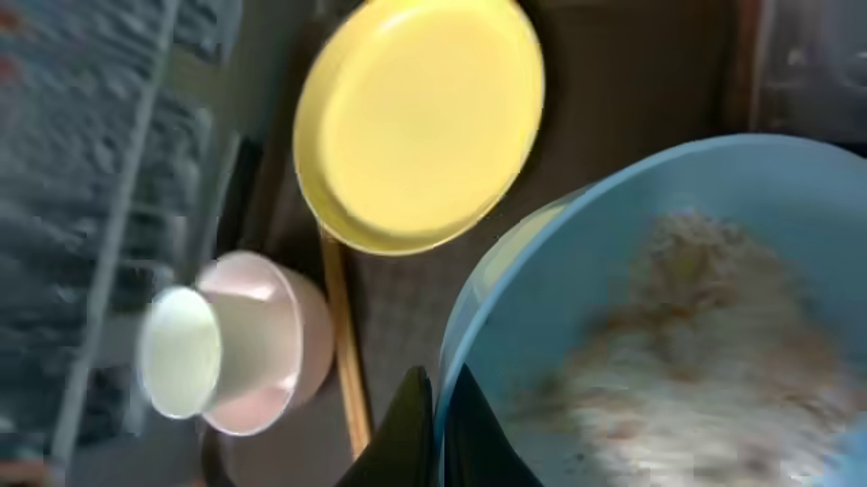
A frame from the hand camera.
The image puts the white cup at a depth of 0.258 m.
A gripper closing on the white cup needs an opening of about 0.063 m.
Based on the photo, the length of the white cup is estimated at 0.099 m.
